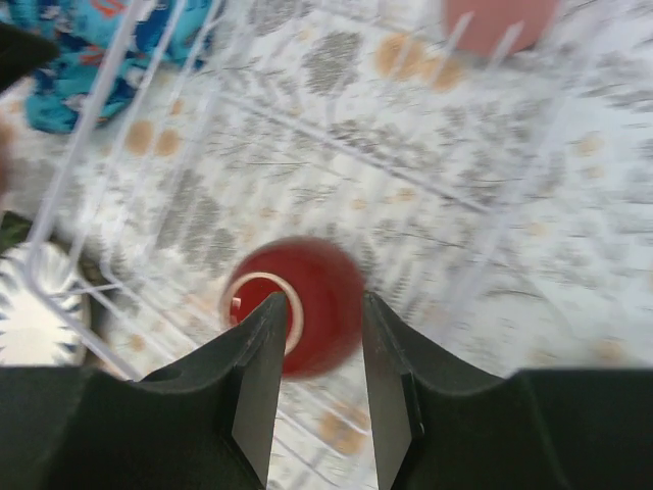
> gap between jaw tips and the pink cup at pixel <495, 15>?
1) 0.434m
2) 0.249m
2) 0.249m
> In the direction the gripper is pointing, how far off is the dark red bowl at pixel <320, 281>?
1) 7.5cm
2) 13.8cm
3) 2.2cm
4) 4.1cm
1) 7.5cm
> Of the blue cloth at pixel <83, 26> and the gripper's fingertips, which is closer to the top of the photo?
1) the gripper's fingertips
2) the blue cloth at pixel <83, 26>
2) the blue cloth at pixel <83, 26>
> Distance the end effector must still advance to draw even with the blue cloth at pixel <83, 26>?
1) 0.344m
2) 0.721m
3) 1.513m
1) 0.344m
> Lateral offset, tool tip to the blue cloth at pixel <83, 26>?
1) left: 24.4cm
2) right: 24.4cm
1) left: 24.4cm
